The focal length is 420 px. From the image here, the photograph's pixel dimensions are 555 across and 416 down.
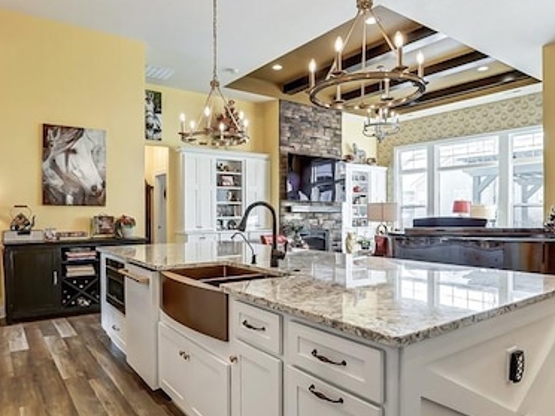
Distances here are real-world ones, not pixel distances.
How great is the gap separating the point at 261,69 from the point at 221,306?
234 inches

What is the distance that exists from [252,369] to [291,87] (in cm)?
695

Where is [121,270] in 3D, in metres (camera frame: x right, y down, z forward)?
(-1.17, 0.46, 3.06)

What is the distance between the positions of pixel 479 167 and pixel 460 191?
0.69 meters

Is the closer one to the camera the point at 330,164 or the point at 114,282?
the point at 114,282

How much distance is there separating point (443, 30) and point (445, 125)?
188 inches

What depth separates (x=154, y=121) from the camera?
23.2 feet

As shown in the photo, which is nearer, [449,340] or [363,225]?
[449,340]

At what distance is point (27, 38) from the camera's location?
470cm

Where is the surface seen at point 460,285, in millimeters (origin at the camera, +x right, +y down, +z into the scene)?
(811, 346, 1918)

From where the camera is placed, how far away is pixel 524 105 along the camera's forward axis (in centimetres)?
843

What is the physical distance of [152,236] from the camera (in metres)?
8.42

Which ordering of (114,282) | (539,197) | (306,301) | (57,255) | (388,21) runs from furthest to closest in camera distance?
(539,197), (388,21), (57,255), (114,282), (306,301)

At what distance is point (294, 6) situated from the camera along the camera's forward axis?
15.2ft

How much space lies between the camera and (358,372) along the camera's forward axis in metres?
1.26

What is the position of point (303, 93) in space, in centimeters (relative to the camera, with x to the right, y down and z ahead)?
(47, -218, 794)

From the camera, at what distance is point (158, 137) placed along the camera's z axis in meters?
7.14

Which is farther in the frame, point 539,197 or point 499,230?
point 539,197

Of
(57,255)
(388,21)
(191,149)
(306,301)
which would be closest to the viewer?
(306,301)

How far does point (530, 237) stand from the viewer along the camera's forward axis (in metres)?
4.46

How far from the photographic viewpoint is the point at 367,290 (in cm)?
180

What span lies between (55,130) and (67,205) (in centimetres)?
90

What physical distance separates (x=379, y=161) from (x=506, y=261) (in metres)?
6.66
